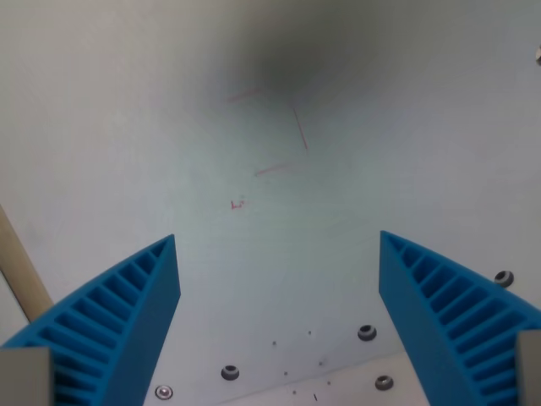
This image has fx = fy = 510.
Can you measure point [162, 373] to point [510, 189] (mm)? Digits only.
360
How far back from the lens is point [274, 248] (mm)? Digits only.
455
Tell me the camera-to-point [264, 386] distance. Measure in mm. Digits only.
503
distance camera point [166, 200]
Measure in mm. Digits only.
439
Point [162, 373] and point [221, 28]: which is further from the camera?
point [162, 373]
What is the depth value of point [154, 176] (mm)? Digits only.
432
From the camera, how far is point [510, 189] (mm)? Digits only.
445
